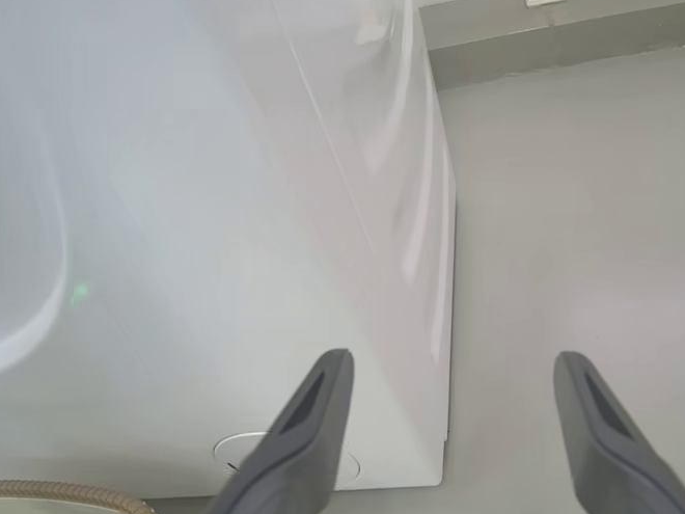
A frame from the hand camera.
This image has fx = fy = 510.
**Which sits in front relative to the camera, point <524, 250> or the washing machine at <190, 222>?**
The washing machine at <190, 222>

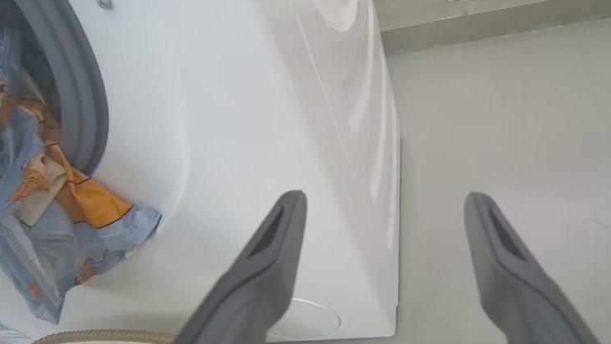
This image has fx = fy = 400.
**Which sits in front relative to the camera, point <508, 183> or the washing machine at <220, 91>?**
The washing machine at <220, 91>

